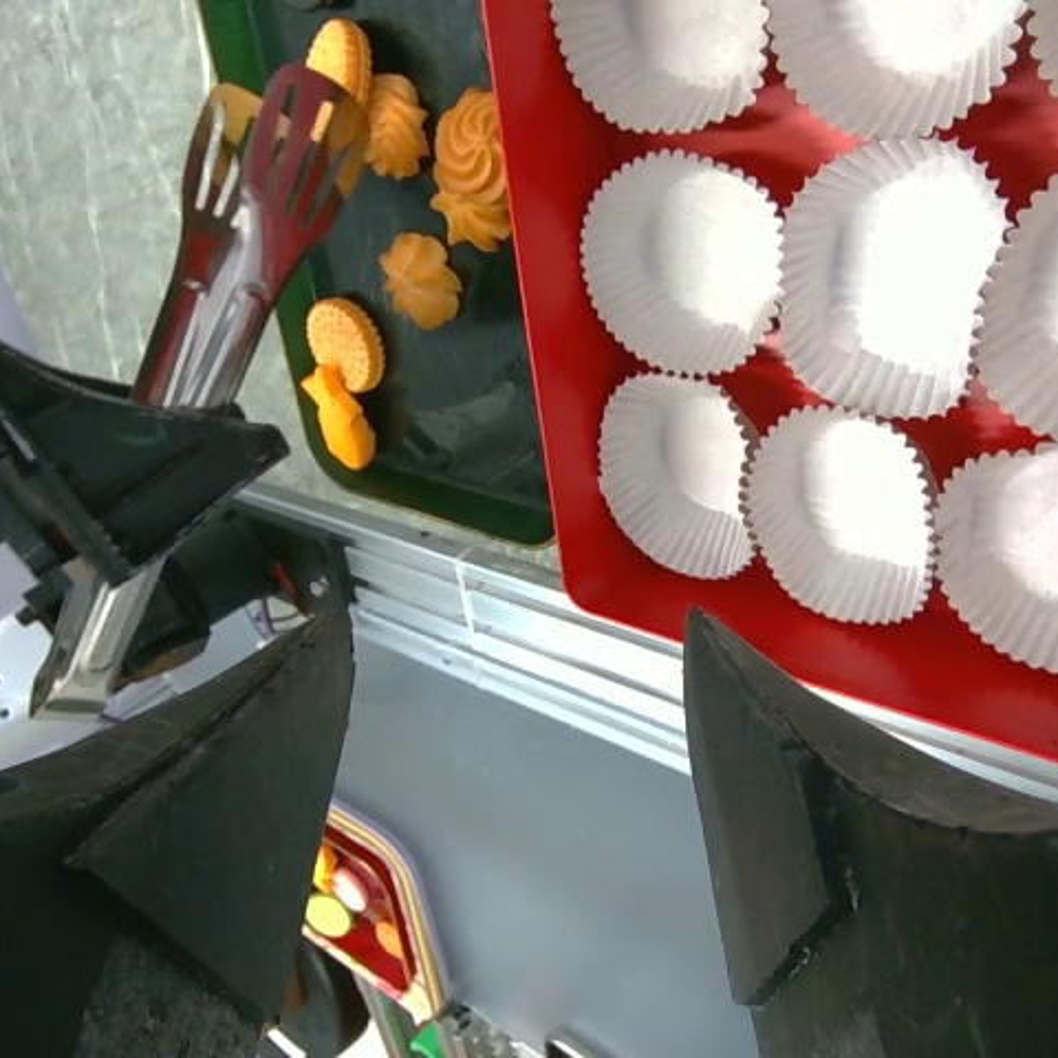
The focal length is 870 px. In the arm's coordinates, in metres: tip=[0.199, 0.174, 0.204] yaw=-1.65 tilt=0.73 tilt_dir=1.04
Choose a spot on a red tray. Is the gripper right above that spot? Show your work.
Red tray: at (858, 644)
Where the gripper would land: (888, 338)
Gap right in the picture ≈ 0.016 m (measured in the arm's xy plane; from this camera angle, the point appears left of the landing spot)
Gap up in the picture ≈ -0.103 m
Picture right, in the arm's axes = (cos(yaw), sin(yaw)) = (cos(-1.65), sin(-1.65)) = (-0.079, -0.997)
Picture up, in the arm's axes = (-sin(yaw), cos(yaw)) = (0.997, -0.079)
Move = gap right × picture right + gap up × picture up = 0.016 × (-0.079, -0.997) + (-0.103) × (0.997, -0.079) = (-0.104, -0.008) m
Goal = tip + move = (0.199, 0.174) + (-0.104, -0.008) = (0.095, 0.166) m
Length of the move = √((-0.104)² + (-0.008)²) = 0.104 m
Lined up (within 0.02 m)? 0.104 ≥ 0.02, so no
